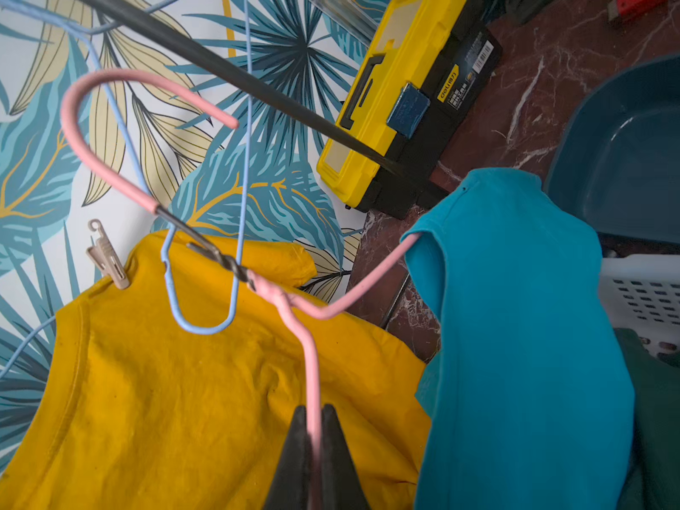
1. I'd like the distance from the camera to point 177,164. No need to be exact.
0.55 meters.
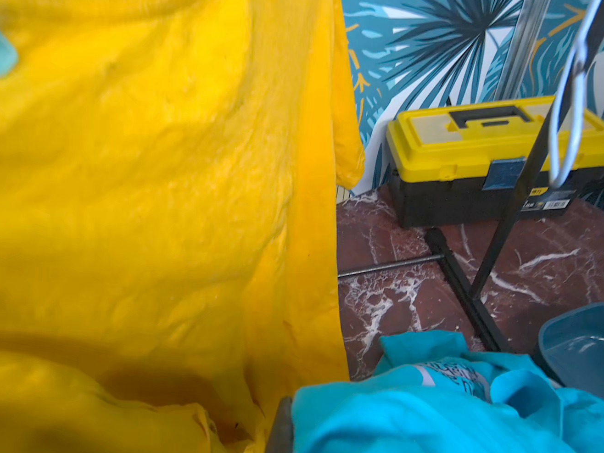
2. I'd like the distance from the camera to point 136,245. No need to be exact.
0.15 meters.
